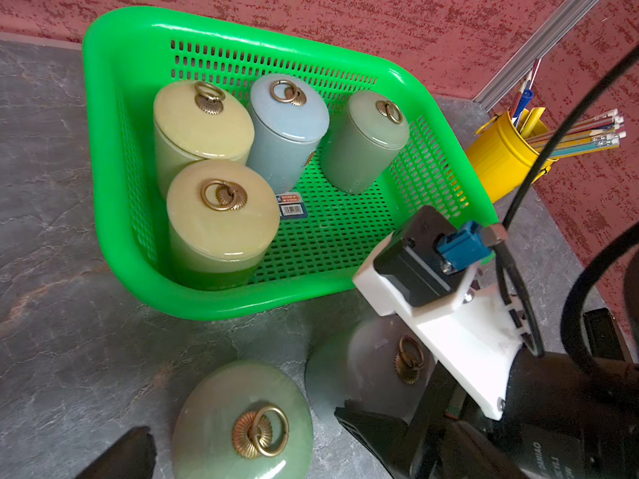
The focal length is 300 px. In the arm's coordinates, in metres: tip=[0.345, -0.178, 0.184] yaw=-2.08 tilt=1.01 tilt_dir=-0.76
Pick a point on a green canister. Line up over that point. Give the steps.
Green canister: at (245, 444)
Spot straight below the gripper: (243, 440)
Gap right in the image: about 0.001 m
Gap up in the image: about -0.002 m
Image right, in the arm's axes = (cos(yaw), sin(yaw)) = (cos(-2.08), sin(-2.08)) = (-0.487, -0.873)
Image up, in the arm's axes = (-sin(yaw), cos(yaw)) = (0.873, -0.487)
Move = gap right * image right + gap up * image up = 0.001 * (-0.487, -0.873) + (-0.002) * (0.873, -0.487) = (-0.002, 0.000) m
Goal = tip + move = (0.345, -0.178) + (-0.002, 0.000) = (0.343, -0.178) m
Length of the move = sqrt((-0.002)^2 + 0.000^2) = 0.002 m
Already lined up (within 0.02 m)? 0.002 < 0.02, so yes
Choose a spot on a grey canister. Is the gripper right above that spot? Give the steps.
Grey canister: at (365, 368)
Spot straight below the gripper: (243, 440)
Gap right in the image: about 0.082 m
Gap up in the image: about 0.041 m
Image right, in the arm's axes = (cos(yaw), sin(yaw)) = (cos(-2.08), sin(-2.08)) = (-0.487, -0.873)
Image up, in the arm's axes = (-sin(yaw), cos(yaw)) = (0.873, -0.487)
Move = gap right * image right + gap up * image up = 0.082 * (-0.487, -0.873) + 0.041 * (0.873, -0.487) = (-0.004, -0.092) m
Goal = tip + move = (0.345, -0.178) + (-0.004, -0.092) = (0.341, -0.270) m
Length of the move = sqrt((-0.004)^2 + (-0.092)^2) = 0.092 m
Lined up (within 0.02 m)? 0.092 >= 0.02, so no
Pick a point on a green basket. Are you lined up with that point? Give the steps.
Green basket: at (98, 187)
Spot straight below the gripper: (243, 440)
Gap right in the image: about -0.100 m
Gap up in the image: about 0.125 m
Image right, in the arm's axes = (cos(yaw), sin(yaw)) = (cos(-2.08), sin(-2.08)) = (-0.487, -0.873)
Image up, in the arm's axes = (-sin(yaw), cos(yaw)) = (0.873, -0.487)
Move = gap right * image right + gap up * image up = -0.100 * (-0.487, -0.873) + 0.125 * (0.873, -0.487) = (0.158, 0.026) m
Goal = tip + move = (0.345, -0.178) + (0.158, 0.026) = (0.503, -0.152) m
Length of the move = sqrt(0.158^2 + 0.026^2) = 0.160 m
Lined up (within 0.02 m)? 0.160 >= 0.02, so no
